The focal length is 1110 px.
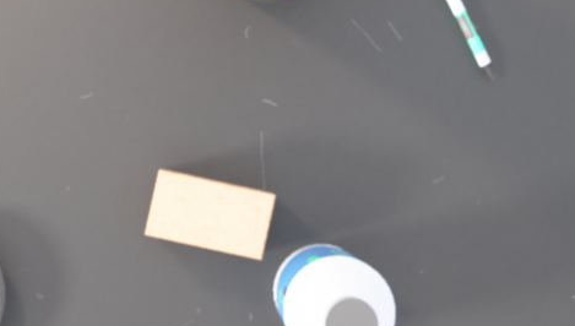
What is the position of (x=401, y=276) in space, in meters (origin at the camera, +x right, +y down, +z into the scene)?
(0.079, 0.078, 0.775)

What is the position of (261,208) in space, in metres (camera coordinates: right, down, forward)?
(-0.017, 0.029, 0.713)

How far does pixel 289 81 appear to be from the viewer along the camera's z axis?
769 mm

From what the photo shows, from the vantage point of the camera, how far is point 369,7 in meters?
0.773

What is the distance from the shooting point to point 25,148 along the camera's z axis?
2.476 feet

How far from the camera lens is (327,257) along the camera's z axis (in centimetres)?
67.2

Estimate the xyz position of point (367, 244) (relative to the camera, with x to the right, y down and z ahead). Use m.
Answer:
(0.055, 0.056, 0.773)

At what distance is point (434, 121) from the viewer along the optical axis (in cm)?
77.6

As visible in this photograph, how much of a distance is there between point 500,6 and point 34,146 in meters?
0.338

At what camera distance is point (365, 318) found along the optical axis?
61.3 centimetres

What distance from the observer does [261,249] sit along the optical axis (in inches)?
28.08

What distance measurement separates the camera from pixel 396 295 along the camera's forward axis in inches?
30.50

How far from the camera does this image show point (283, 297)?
0.685 meters
